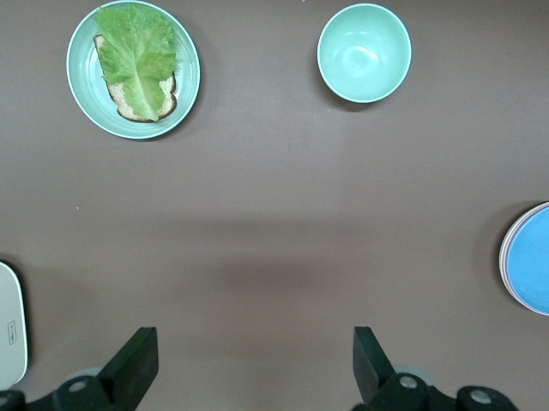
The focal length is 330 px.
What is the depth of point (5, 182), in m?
0.544
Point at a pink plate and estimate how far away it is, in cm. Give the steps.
Position in the image: (506, 257)
Edge pixels: (523, 214), (523, 305)
Apparent size = 305 - 214 = 91 px
Actual size: about 15.6 cm
Depth = focal length * actual size / apparent size = 330 * 15.6 / 91 = 56.6 cm
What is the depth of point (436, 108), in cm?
53.4
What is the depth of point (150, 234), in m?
0.560
